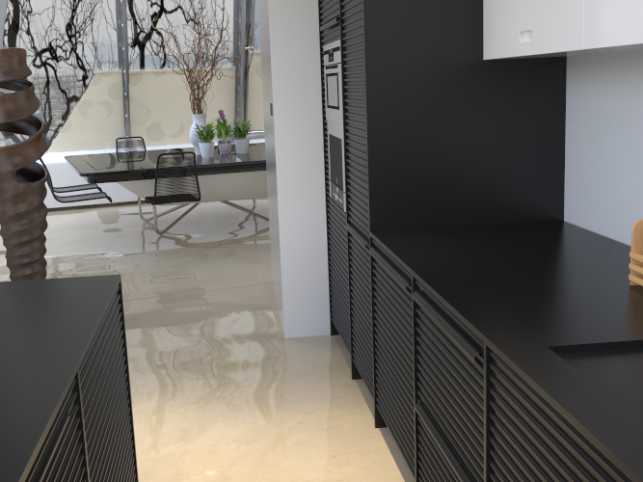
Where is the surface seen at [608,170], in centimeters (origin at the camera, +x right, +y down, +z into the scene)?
(105, -26, 317)

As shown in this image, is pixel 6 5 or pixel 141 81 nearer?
pixel 6 5

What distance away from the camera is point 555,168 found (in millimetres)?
3558

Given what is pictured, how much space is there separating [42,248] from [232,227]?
2694 millimetres

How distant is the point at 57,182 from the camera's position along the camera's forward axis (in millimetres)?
10752

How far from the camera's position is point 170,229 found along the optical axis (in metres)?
9.05

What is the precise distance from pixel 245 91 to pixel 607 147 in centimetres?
888

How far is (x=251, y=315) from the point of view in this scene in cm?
553

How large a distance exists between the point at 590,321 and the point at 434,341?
0.57 metres

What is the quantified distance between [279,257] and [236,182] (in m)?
3.56

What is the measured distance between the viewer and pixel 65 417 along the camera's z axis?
5.83ft

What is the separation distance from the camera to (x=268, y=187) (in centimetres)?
613

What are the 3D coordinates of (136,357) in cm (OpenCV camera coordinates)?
(-104, 65, 475)

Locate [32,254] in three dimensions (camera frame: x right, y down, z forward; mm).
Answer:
(-2268, 110, 6617)

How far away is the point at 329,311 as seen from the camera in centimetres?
502

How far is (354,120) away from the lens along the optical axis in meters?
3.81

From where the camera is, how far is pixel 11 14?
407 inches

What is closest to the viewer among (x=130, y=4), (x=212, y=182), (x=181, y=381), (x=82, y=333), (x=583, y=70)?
(x=82, y=333)

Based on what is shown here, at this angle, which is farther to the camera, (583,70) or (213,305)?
(213,305)

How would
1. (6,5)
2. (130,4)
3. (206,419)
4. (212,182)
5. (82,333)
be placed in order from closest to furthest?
(82,333), (206,419), (212,182), (6,5), (130,4)

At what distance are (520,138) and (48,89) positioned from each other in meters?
8.65

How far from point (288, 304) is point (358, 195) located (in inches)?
52.5
